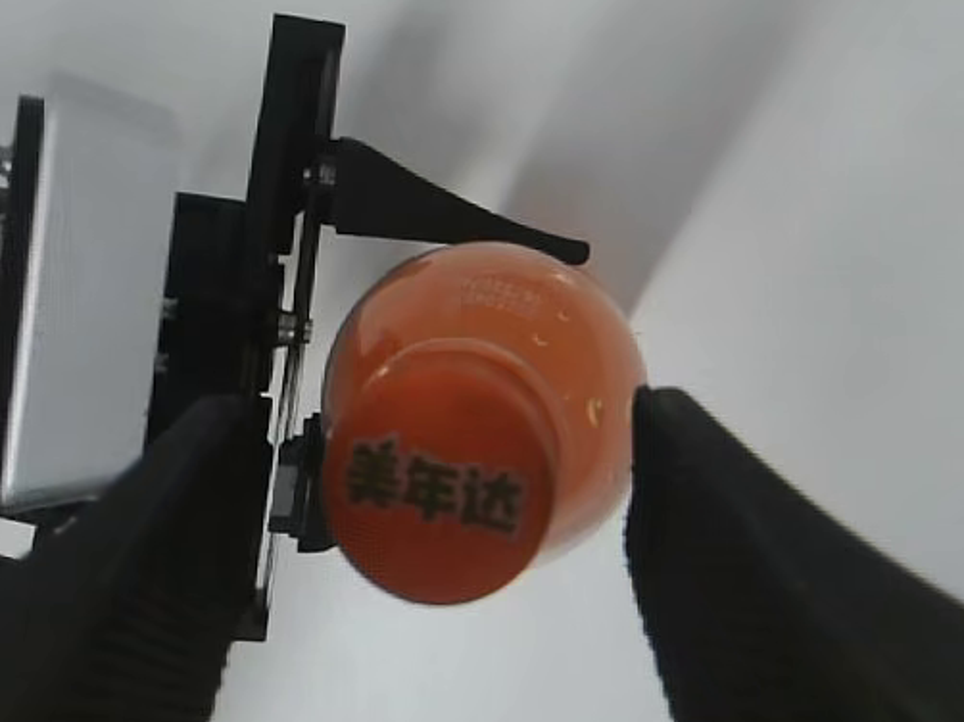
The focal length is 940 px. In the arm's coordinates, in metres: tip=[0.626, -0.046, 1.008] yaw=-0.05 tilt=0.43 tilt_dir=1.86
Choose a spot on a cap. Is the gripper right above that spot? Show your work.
Cap: at (442, 494)
Going straight down, the gripper lands at: (440, 468)
Error right in the image ≈ 0.001 m
Error up in the image ≈ -0.003 m
Image right, in the arm's axes = (cos(yaw), sin(yaw)) = (cos(-0.05), sin(-0.05)) = (0.999, -0.050)
Image up, in the arm's axes = (-sin(yaw), cos(yaw)) = (0.050, 0.999)
Move = error right × image right + error up × image up = 0.001 × (0.999, -0.050) + (-0.003) × (0.050, 0.999) = (0.001, -0.003) m
Goal = tip + move = (0.626, -0.046) + (0.001, -0.003) = (0.627, -0.049) m
Distance to move = √(0.001² + (-0.003)²) = 0.003 m
Lined up (within 0.02 m)? 0.003 < 0.02, so yes
